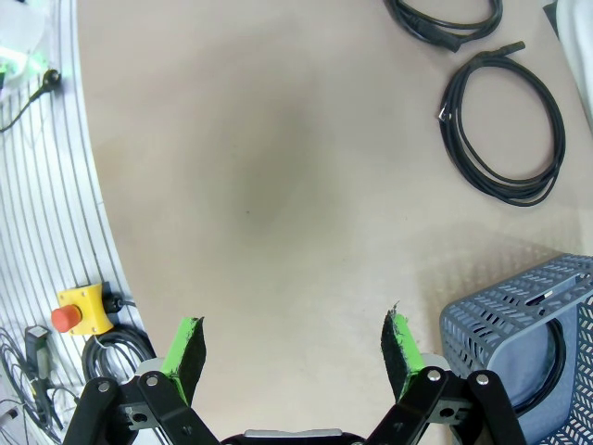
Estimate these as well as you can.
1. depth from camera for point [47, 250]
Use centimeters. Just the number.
47.9
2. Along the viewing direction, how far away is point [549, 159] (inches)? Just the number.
11.9
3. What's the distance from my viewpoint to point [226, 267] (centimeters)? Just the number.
32.4
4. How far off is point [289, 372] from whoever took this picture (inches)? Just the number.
13.0
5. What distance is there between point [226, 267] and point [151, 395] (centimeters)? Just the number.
24.5
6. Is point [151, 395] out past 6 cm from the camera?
Yes.
